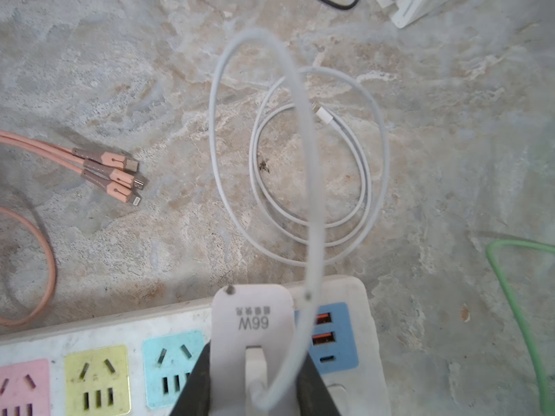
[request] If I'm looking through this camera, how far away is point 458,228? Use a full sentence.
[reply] Point 458,228 appears at a camera distance of 190 millimeters.
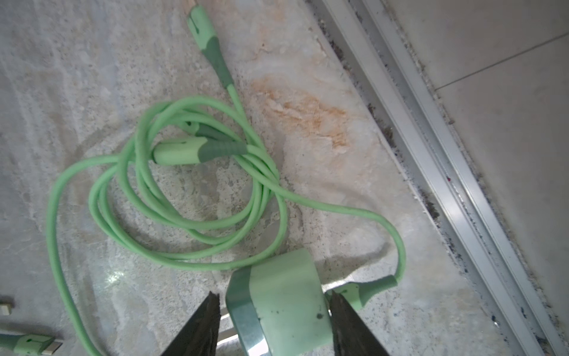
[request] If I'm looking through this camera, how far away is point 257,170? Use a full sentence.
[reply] Point 257,170 appears at a camera distance of 101 millimeters.
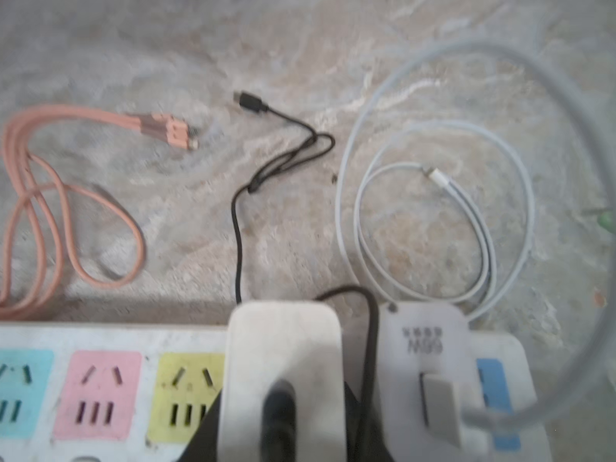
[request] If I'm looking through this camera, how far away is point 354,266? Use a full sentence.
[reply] Point 354,266 appears at a camera distance of 169 millimeters.
